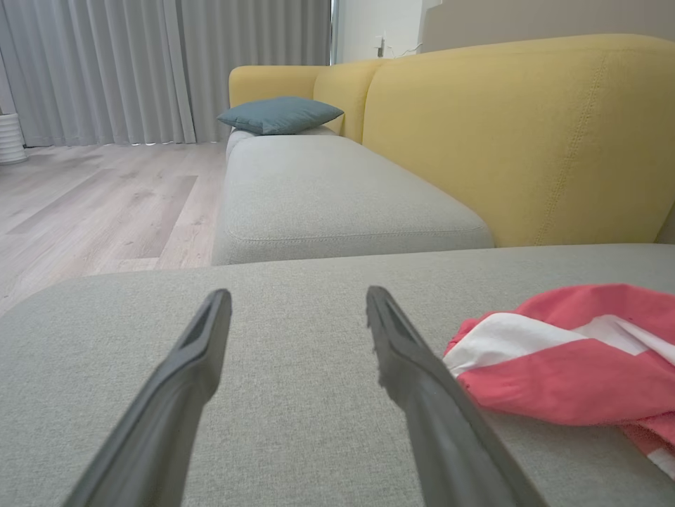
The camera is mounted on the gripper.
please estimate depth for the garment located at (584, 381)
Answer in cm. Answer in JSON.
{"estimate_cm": 22.5}
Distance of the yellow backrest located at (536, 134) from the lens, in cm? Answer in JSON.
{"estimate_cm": 67.6}
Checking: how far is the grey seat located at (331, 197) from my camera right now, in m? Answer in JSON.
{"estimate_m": 0.735}
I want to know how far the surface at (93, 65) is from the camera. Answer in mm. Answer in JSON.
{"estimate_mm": 2948}
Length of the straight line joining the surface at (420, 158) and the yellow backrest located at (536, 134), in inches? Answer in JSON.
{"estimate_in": 17.2}
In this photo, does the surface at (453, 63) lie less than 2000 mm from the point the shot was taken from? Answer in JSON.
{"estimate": true}
